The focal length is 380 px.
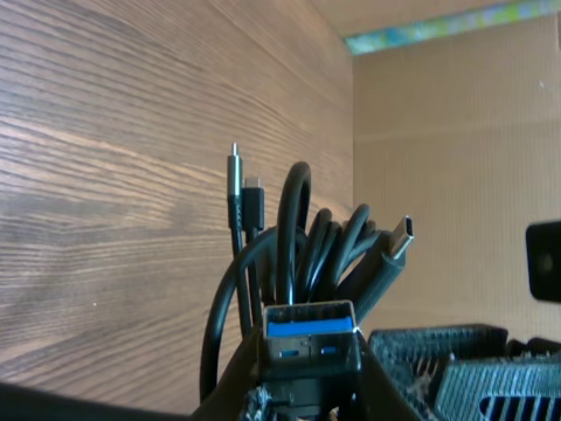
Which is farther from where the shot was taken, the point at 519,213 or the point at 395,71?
the point at 395,71

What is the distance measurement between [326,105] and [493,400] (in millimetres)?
709

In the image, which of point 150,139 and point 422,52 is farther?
point 422,52

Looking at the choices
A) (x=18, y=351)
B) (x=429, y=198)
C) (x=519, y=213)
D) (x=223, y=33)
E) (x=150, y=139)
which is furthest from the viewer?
(x=429, y=198)

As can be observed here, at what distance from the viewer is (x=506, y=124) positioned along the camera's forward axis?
28.15 inches

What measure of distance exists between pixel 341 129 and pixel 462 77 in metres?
0.276

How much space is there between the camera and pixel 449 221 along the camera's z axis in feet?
2.487

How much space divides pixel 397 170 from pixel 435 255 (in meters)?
0.203

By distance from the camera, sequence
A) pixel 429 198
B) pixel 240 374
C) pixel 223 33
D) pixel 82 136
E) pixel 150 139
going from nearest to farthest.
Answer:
pixel 240 374, pixel 82 136, pixel 150 139, pixel 223 33, pixel 429 198

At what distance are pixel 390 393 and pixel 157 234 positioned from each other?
36.8cm

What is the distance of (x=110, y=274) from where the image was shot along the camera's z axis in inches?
13.98

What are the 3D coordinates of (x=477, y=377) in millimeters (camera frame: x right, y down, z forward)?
(61, 52, 112)

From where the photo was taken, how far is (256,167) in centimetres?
55.1

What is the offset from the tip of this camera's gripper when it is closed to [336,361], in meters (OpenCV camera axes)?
(0.003, -0.004, -0.022)

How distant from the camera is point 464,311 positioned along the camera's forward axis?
2.395 feet

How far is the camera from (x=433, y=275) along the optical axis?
768mm

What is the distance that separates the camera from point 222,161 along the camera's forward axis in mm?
489

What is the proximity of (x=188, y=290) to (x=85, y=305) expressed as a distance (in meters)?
0.117

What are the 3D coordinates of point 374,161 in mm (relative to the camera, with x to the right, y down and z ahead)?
(217, -111, 857)

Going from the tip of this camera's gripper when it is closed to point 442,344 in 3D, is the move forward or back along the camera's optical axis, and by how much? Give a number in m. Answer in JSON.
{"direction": "forward", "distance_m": 0.078}

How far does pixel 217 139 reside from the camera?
1.590 ft

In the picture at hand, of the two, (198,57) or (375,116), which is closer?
(198,57)

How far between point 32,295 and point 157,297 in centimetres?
11.7

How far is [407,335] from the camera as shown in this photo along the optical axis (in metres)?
0.173

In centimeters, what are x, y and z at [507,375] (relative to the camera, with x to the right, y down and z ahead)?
(7.1, 5.2, 11.2)

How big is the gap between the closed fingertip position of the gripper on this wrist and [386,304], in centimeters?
77.5

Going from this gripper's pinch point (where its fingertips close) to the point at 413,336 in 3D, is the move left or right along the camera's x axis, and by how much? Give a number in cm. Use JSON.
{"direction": "right", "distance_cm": 5.4}
